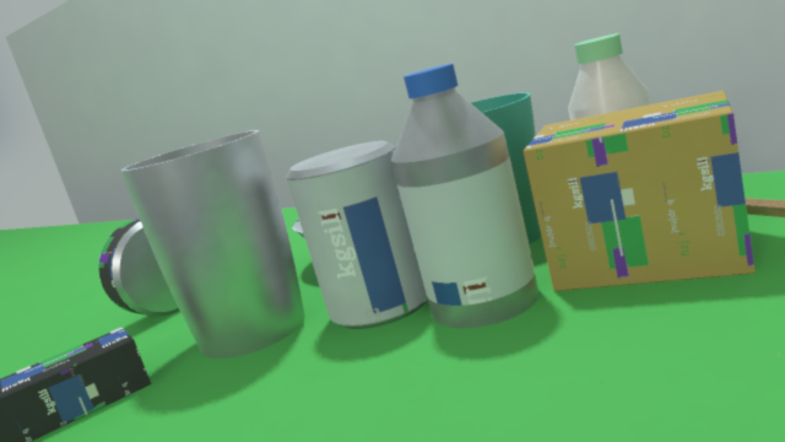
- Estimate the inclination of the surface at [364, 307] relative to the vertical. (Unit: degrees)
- Approximately 0°
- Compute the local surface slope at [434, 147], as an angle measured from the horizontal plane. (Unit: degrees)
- Approximately 54°
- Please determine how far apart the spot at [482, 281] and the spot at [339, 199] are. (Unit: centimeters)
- Approximately 10.0 centimetres
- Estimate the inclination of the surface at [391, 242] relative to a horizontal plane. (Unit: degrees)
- Approximately 90°
